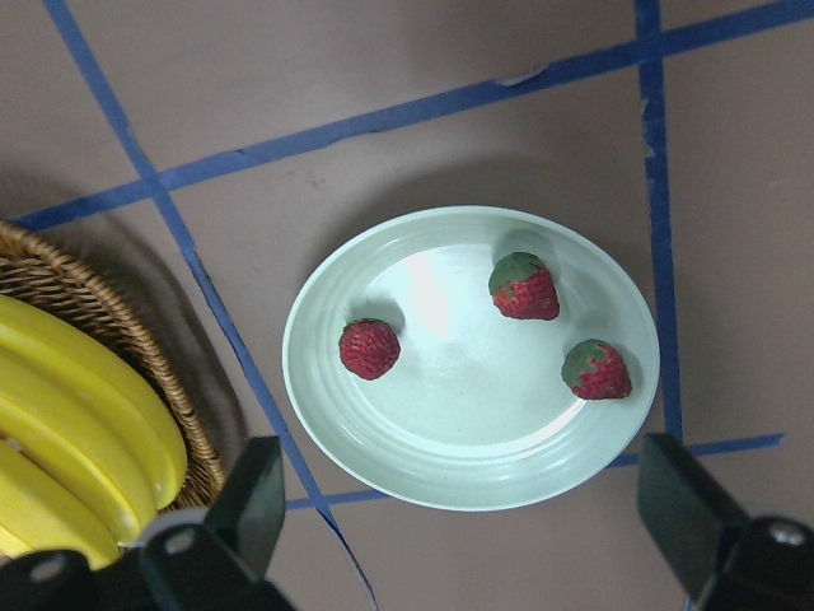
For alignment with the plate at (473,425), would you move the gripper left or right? right
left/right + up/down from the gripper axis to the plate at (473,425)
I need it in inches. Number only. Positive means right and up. (0.7, -2.9)
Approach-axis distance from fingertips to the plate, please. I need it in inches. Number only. 7.3
